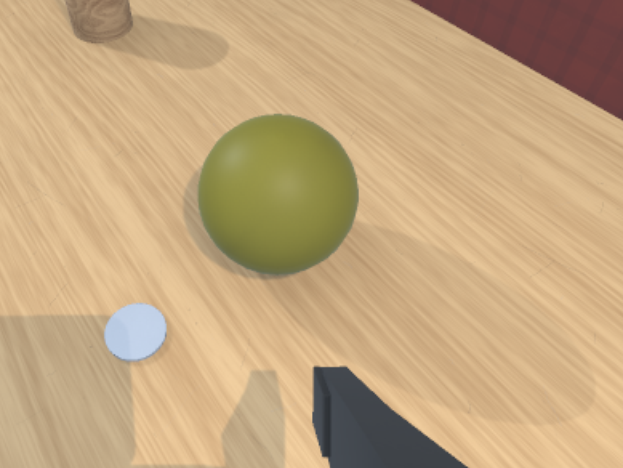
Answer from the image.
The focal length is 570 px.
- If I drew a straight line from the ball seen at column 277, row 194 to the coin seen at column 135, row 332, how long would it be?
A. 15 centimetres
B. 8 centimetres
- B
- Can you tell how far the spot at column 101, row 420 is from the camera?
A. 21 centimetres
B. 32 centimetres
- A
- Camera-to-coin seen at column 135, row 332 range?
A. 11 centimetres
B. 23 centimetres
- B
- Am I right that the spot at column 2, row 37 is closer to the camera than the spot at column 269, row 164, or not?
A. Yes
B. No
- B
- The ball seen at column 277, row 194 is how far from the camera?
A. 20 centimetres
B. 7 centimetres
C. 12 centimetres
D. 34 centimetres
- A
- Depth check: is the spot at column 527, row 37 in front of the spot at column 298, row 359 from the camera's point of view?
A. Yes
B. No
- B
